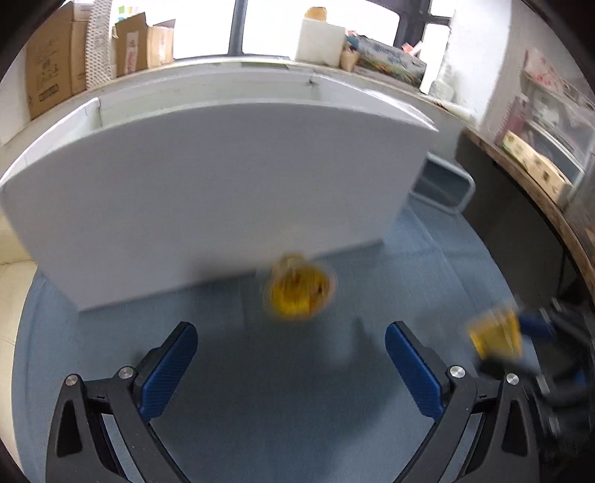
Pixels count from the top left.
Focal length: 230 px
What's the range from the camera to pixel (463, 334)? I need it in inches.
6.0 in

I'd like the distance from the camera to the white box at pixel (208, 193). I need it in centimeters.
10.1 cm

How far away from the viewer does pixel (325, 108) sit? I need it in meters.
0.089 m

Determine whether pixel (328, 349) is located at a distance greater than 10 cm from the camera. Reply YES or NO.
YES

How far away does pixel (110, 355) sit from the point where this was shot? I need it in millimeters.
106 mm

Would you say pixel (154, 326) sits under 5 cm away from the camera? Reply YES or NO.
NO

